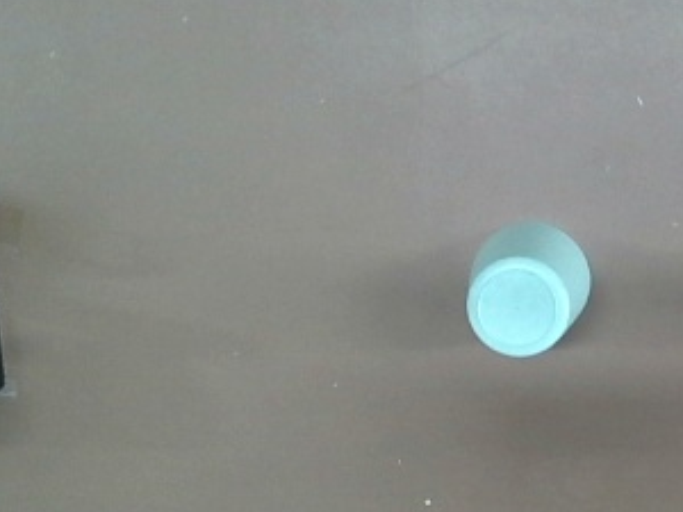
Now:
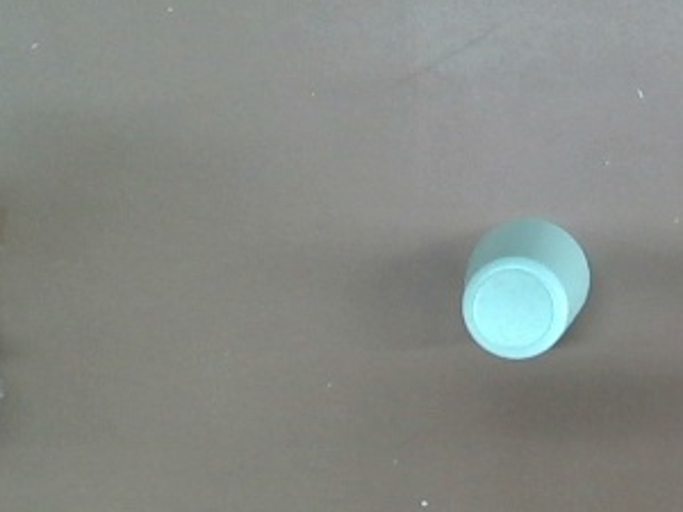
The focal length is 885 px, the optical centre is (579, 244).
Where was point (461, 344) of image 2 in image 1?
[464, 345]
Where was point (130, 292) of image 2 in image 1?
[142, 294]
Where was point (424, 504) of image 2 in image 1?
[428, 502]
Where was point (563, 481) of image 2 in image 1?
[564, 480]
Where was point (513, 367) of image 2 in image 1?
[516, 366]
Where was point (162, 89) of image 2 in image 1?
[176, 96]
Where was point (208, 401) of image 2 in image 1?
[217, 401]
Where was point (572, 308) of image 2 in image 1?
[574, 308]
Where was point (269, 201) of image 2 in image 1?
[279, 205]
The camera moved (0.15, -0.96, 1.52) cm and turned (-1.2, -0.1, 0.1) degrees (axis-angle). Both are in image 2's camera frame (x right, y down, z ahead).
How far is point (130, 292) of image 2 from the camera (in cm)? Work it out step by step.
Same point in image 1: (142, 294)
Lens distortion: small
Corrected for the turn = (142, 294) rotated by (1.2, 0.1, -0.1) degrees = (144, 276)
Disparity in y = 276 - 292 = -16 px
Pixels from centre = 276 - 244 = 32 px
Depth = (focal length × move down - pixels from centre × move ahead) / disparity = (885 × (-0.96) - 32 × 1.52) / (-16) = (-849.6 - 48.64) / (-16) = -898.24 / (-16) = 56.1 cm
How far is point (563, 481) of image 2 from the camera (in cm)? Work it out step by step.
Same point in image 1: (564, 480)
Lens distortion: small
Corrected for the turn = (564, 480) rotated by (1.2, 0.1, -0.1) degrees = (566, 460)
Disparity in y = 460 - 481 = -21 px
Pixels from centre = 460 - 244 = 216 px
Depth = (focal length × move down - pixels from centre × move ahead) / disparity = (885 × (-0.96) - 216 × 1.52) / (-21) = (-849.6 - 328.32) / (-21) = -1177.92 / (-21) = 56.1 cm
